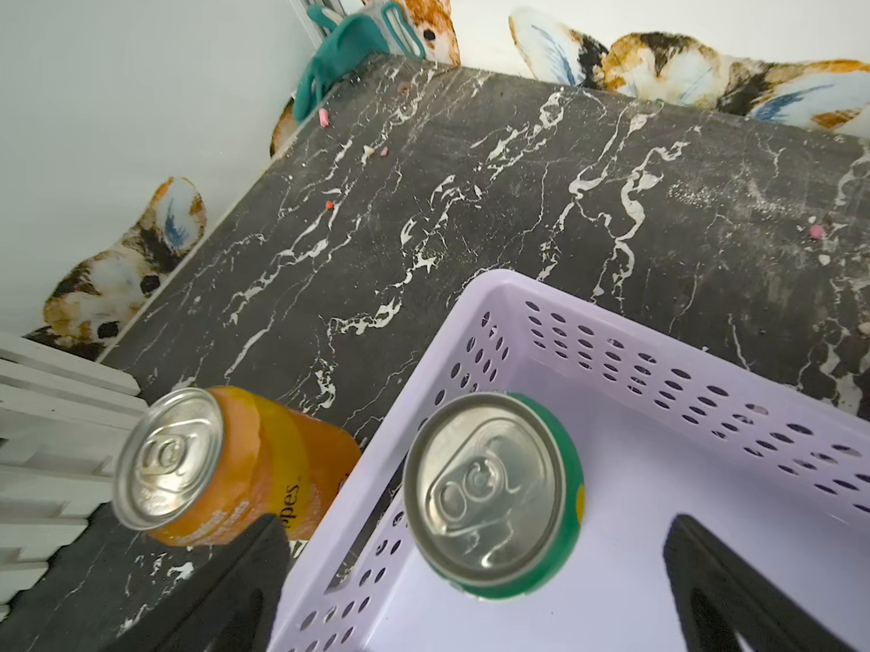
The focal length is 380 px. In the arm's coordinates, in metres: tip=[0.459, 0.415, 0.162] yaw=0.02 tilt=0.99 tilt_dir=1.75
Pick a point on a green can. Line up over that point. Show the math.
Green can: at (494, 477)
Where the gripper would land: (498, 535)
Offset right in the picture ≈ -0.001 m
Offset up in the picture ≈ 0.016 m
Picture right, in the arm's axes = (cos(yaw), sin(yaw)) = (cos(0.02), sin(0.02)) = (1.000, 0.020)
Picture up, in the arm's axes = (-sin(yaw), cos(yaw)) = (-0.020, 1.000)
Move = offset right * picture right + offset up * picture up = -0.001 * (1.000, 0.020) + 0.016 * (-0.020, 1.000) = (-0.001, 0.016) m
New position = tip + move = (0.459, 0.415) + (-0.001, 0.016) = (0.458, 0.431) m
Length of the move = sqrt((-0.001)^2 + 0.016^2) = 0.016 m
Lined up before the move (within 0.02 m)? 0.016 < 0.02, so yes
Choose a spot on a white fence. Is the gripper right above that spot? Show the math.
White fence: at (65, 408)
Where the gripper would land: (498, 535)
Offset right in the picture ≈ -0.306 m
Offset up in the picture ≈ 0.069 m
Picture right, in the arm's axes = (cos(yaw), sin(yaw)) = (cos(0.02), sin(0.02)) = (1.000, 0.020)
Picture up, in the arm's axes = (-sin(yaw), cos(yaw)) = (-0.020, 1.000)
Move = offset right * picture right + offset up * picture up = -0.306 * (1.000, 0.020) + 0.069 * (-0.020, 1.000) = (-0.307, 0.063) m
New position = tip + move = (0.459, 0.415) + (-0.307, 0.063) = (0.152, 0.478) m
Length of the move = sqrt((-0.307)^2 + 0.063^2) = 0.313 m
Lined up (within 0.02 m)? 0.313 >= 0.02, so no
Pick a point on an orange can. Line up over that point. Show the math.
Orange can: at (224, 458)
Where the gripper would land: (498, 535)
Offset right in the picture ≈ -0.115 m
Offset up in the picture ≈ 0.025 m
Picture right, in the arm's axes = (cos(yaw), sin(yaw)) = (cos(0.02), sin(0.02)) = (1.000, 0.020)
Picture up, in the arm's axes = (-sin(yaw), cos(yaw)) = (-0.020, 1.000)
Move = offset right * picture right + offset up * picture up = -0.115 * (1.000, 0.020) + 0.025 * (-0.020, 1.000) = (-0.116, 0.023) m
New position = tip + move = (0.459, 0.415) + (-0.116, 0.023) = (0.343, 0.438) m
Length of the move = sqrt((-0.116)^2 + 0.023^2) = 0.118 m
Lined up before the move (within 0.02 m)? 0.118 >= 0.02, so no
